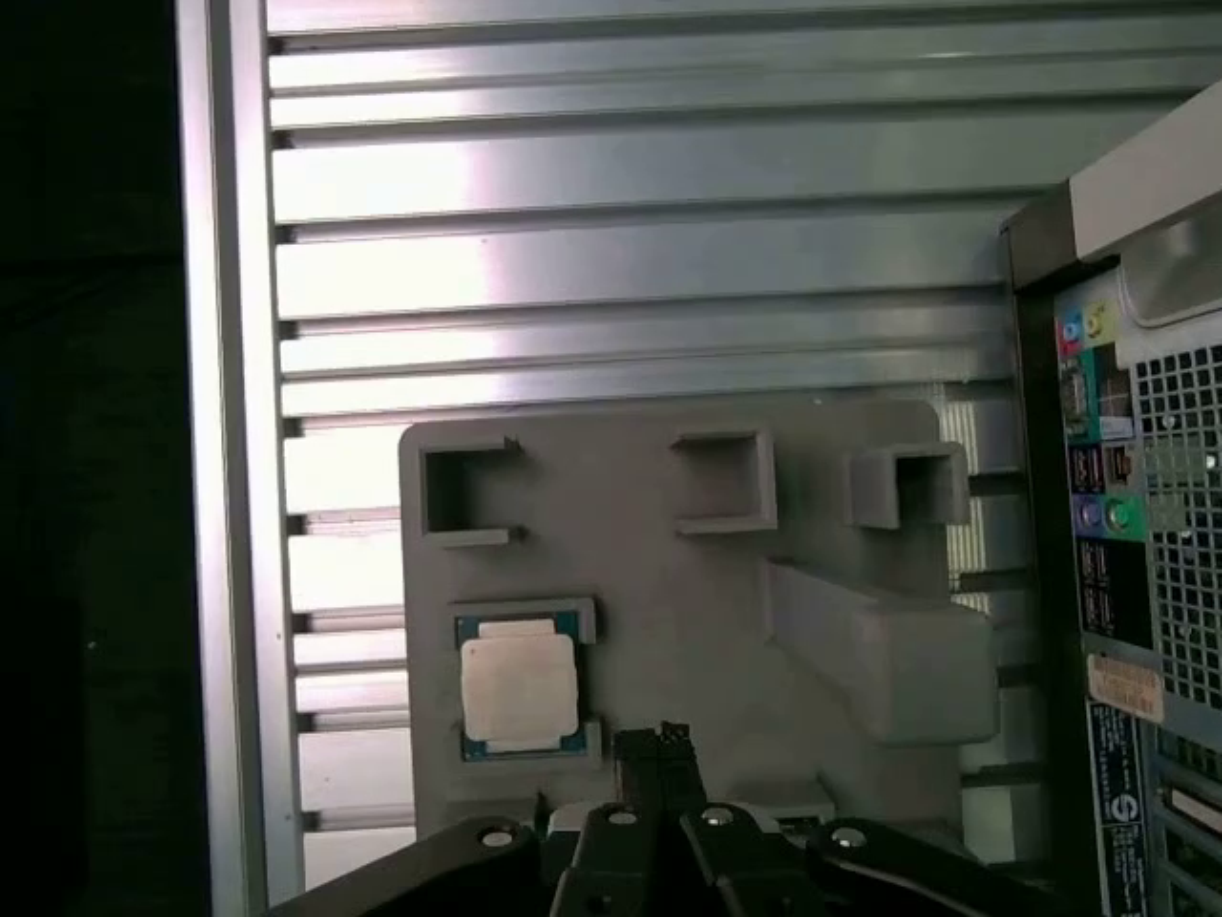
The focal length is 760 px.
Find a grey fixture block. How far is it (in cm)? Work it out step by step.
Location: (881, 501)
Edge pixels: (846, 490), (966, 481)
Apparent size = √((966 - 846)² + (490 - 481)²) = 120 px
True size ≈ 4.5 cm
Depth = focal length · true size / apparent size = 760 · 4.5 / 120 = 28.5 cm
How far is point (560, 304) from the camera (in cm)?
31.2
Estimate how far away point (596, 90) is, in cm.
31.4
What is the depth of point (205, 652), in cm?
30.4
